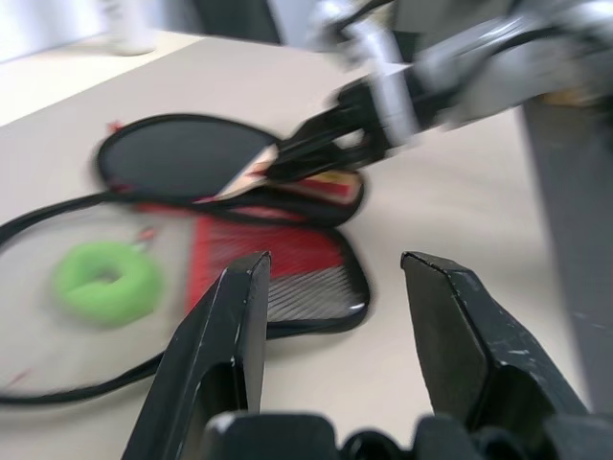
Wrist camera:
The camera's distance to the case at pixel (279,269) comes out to 26.9 centimeters.
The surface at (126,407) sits 19.2 centimeters from the camera.
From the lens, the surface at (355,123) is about 26.5 centimeters away.
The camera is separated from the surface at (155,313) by 23.9 centimeters.
